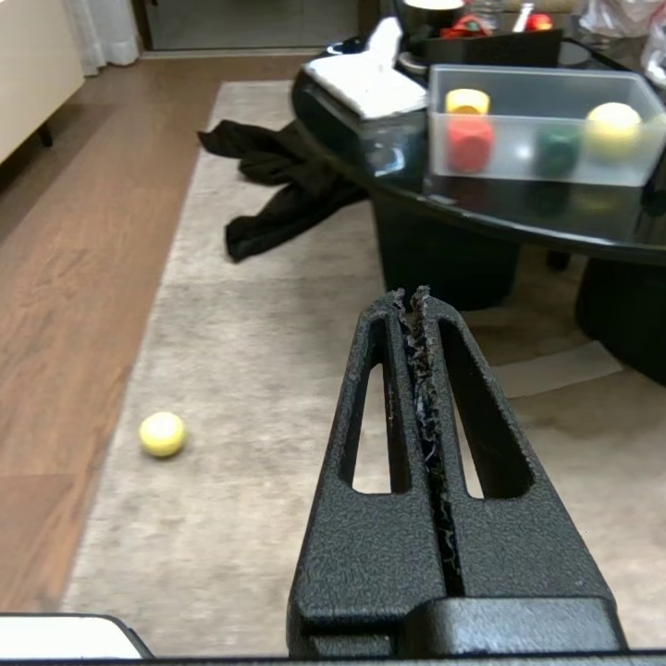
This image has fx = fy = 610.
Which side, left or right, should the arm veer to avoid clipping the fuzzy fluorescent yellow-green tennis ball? Right.
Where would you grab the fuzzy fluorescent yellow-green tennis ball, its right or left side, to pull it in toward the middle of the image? Right.
